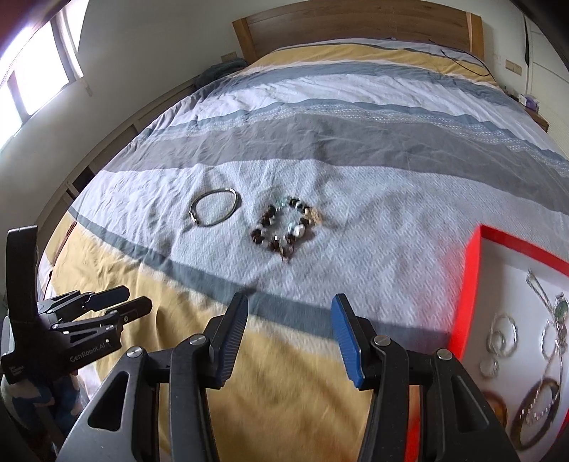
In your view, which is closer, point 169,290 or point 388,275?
point 388,275

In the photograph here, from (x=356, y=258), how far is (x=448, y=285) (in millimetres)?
87

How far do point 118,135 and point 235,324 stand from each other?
1635mm

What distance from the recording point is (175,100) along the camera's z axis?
1314 millimetres

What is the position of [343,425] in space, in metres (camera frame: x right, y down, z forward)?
(0.037, 0.127, 0.108)

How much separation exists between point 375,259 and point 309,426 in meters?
0.145

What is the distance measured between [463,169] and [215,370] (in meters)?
0.322

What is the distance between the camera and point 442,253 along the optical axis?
16.2 cm

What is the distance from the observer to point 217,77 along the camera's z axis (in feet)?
4.291

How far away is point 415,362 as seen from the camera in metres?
0.067

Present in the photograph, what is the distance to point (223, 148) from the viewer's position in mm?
373

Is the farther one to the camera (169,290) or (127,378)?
(169,290)

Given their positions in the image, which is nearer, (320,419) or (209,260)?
(320,419)

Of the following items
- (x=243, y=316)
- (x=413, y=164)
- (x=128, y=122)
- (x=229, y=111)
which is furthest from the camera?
(x=128, y=122)

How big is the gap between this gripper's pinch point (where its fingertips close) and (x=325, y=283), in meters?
0.057

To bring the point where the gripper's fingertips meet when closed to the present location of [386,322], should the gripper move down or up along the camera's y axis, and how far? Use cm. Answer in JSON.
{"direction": "down", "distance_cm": 2.4}

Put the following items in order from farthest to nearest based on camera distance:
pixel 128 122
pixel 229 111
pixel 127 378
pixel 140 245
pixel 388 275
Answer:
pixel 128 122, pixel 229 111, pixel 140 245, pixel 388 275, pixel 127 378

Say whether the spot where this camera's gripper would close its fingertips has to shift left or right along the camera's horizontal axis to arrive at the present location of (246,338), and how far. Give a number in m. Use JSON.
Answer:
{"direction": "left", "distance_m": 0.036}

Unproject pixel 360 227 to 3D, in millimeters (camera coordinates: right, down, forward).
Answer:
(68, -14, 202)

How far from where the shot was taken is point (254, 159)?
31.3 centimetres

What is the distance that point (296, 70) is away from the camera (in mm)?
769

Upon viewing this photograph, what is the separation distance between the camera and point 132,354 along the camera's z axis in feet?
0.202

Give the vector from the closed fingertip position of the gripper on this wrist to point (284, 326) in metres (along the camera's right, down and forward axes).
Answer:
(-0.005, 0.029, 0.035)

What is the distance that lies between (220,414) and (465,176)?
35.5 centimetres

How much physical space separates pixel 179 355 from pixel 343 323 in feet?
0.236

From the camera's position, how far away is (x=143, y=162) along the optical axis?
47.7 centimetres

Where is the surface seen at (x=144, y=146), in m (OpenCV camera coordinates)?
(-0.504, -0.332, 0.584)
